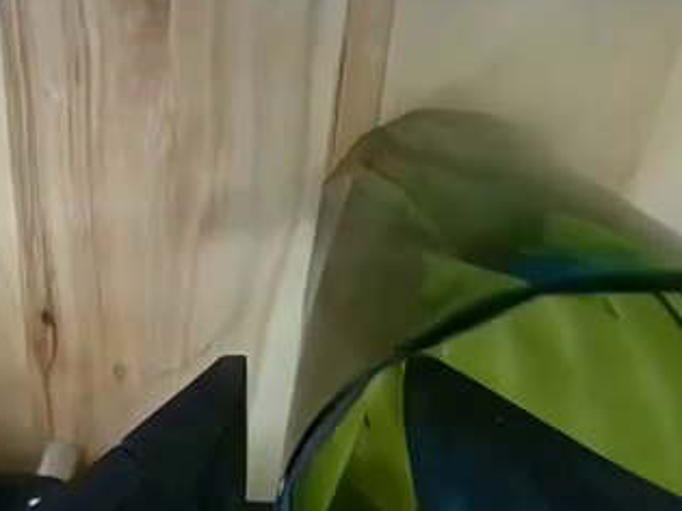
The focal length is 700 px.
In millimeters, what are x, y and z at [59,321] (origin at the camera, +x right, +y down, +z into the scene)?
(-91, 21, 218)

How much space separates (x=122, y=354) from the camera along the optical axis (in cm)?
22.6

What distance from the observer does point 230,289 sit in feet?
0.718

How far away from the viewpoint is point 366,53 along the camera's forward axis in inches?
7.46

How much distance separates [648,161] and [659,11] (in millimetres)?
42

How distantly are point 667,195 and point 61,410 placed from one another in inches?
8.13

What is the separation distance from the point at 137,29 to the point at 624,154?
0.141 meters

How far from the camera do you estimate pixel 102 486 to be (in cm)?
6.2

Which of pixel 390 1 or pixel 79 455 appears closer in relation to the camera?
pixel 390 1

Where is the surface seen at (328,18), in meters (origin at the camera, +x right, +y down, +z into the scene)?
(-0.004, -0.062, 0.184)

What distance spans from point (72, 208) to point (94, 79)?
1.57 inches

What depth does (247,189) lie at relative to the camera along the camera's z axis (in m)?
0.204

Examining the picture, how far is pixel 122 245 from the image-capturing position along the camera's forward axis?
8.19 inches

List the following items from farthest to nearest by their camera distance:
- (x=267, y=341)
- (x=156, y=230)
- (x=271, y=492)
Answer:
(x=271, y=492)
(x=267, y=341)
(x=156, y=230)

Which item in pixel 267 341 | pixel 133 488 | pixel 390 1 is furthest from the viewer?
pixel 267 341

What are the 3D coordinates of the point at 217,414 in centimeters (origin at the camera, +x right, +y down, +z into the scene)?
(-1.5, 1.9, 8.1)

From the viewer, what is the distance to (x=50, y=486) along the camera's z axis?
0.722 ft

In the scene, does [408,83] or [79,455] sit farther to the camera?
[79,455]

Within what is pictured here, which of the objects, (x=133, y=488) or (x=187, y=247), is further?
(x=187, y=247)

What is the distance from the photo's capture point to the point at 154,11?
17.9cm

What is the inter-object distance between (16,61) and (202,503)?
0.516 feet

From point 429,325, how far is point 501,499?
2.5 centimetres

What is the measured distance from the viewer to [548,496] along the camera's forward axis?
0.066 m
